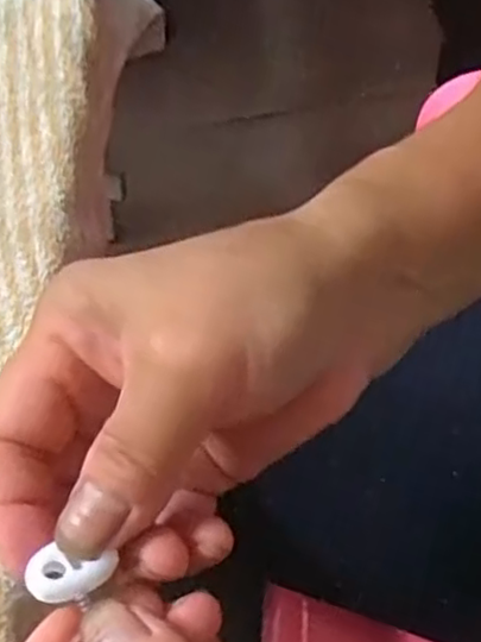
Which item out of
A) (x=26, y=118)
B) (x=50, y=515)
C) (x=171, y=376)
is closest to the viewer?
(x=171, y=376)

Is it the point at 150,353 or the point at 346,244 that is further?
the point at 346,244

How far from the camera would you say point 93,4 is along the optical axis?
1.322 ft

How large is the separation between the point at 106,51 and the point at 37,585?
0.959ft

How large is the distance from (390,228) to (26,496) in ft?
0.390

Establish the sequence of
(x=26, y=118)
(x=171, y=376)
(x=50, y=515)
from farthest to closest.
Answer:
(x=26, y=118) > (x=50, y=515) > (x=171, y=376)

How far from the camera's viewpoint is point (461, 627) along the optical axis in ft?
1.284

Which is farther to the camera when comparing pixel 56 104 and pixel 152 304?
pixel 56 104

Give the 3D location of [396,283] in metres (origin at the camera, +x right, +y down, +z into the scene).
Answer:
(0.044, -0.010, 0.217)

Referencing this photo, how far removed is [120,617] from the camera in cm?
18.2

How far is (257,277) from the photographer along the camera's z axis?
0.618ft

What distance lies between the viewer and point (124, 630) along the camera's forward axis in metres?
0.179

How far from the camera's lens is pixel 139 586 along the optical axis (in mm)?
199

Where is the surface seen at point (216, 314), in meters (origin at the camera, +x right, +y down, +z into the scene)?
(-0.005, -0.001, 0.182)

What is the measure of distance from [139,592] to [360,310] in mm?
94

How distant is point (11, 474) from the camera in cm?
19.9

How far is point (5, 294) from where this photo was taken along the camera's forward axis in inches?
12.65

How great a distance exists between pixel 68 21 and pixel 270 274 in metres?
0.257

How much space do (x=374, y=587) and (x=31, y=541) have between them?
26.0 cm

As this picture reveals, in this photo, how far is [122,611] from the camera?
184 millimetres

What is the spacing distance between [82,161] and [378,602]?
0.878 feet

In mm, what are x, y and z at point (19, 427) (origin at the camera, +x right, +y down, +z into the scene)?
(-55, 28, 200)

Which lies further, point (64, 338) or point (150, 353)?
point (64, 338)
